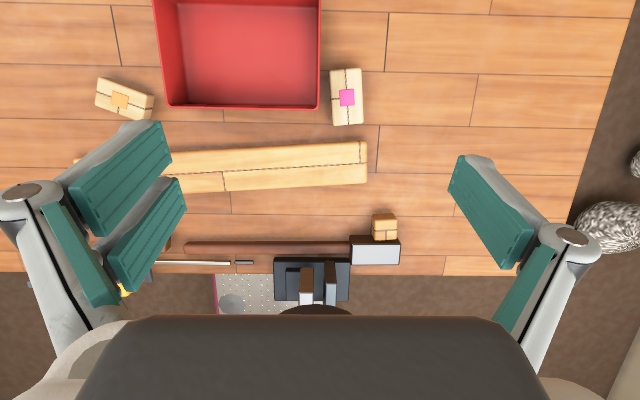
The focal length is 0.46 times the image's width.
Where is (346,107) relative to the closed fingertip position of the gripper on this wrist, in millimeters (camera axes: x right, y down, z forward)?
(52, -162, 438)

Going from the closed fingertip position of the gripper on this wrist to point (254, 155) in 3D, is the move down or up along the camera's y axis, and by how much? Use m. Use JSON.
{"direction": "up", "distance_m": 0.077}

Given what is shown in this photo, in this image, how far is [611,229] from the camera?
1337 mm

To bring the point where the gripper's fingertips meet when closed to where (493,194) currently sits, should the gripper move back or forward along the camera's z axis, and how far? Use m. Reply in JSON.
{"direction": "back", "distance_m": 0.028}

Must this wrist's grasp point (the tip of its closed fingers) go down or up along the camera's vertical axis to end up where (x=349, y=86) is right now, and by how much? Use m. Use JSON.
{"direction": "up", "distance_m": 0.197}

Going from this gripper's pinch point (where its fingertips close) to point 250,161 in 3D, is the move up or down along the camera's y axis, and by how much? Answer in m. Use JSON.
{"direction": "up", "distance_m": 0.066}

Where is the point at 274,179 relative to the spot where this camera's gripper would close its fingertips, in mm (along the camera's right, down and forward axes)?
(-92, -30, 496)

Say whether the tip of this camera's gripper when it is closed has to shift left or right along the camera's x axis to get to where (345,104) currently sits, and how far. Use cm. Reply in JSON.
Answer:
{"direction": "right", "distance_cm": 5.0}

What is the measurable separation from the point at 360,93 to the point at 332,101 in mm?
54

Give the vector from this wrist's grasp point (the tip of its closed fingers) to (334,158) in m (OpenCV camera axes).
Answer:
(0.032, -0.072, 0.483)

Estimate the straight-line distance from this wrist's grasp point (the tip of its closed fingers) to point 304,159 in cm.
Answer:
48.9

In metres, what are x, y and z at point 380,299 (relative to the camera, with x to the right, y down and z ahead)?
(0.336, 0.553, 1.679)

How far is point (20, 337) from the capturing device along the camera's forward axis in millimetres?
1729

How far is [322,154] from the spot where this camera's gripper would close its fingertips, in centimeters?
48.6

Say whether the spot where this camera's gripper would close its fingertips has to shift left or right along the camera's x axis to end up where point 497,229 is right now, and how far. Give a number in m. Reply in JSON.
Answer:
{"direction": "right", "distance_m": 0.061}

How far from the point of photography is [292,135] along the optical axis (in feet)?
2.04

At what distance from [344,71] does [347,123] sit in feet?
0.30

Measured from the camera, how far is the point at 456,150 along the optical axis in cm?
63.5

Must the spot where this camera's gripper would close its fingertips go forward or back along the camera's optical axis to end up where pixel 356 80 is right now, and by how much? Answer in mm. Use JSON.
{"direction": "forward", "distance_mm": 422}

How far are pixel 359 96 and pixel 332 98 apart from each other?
5.0 centimetres
